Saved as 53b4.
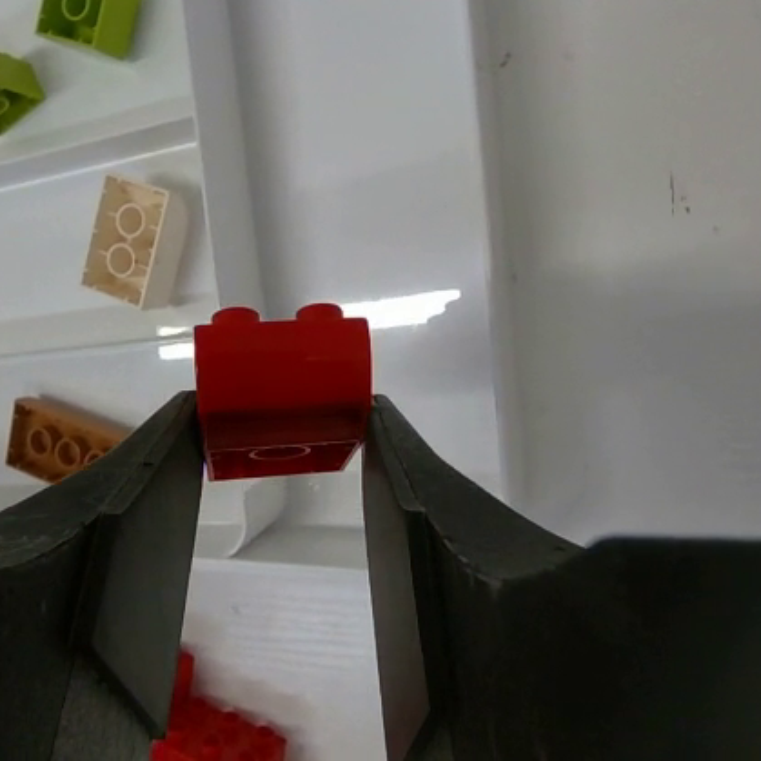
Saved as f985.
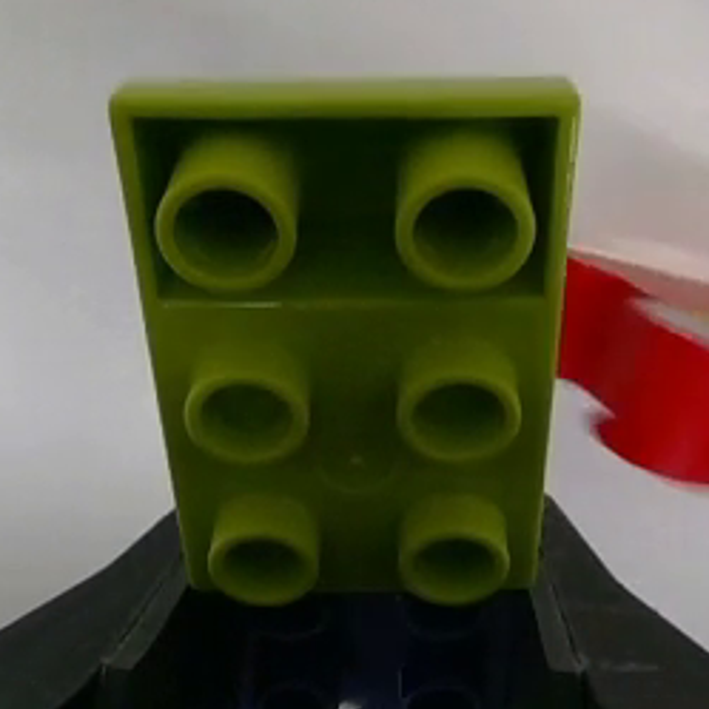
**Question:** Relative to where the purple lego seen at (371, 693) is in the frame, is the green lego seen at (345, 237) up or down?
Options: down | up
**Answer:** up

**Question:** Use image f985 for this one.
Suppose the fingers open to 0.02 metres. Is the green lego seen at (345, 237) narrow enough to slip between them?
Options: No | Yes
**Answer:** No

